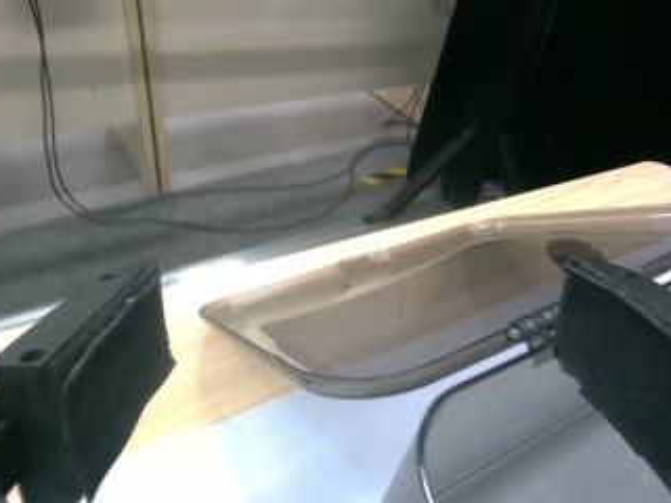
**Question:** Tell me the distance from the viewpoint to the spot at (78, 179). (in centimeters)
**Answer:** 136.5

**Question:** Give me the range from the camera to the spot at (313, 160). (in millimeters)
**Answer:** 1680

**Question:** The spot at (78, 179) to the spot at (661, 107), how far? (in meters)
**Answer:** 1.581

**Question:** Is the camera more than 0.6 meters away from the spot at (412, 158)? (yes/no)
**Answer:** yes

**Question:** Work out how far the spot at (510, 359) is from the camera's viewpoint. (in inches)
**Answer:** 4.2

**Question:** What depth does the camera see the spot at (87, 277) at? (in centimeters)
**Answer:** 110.2

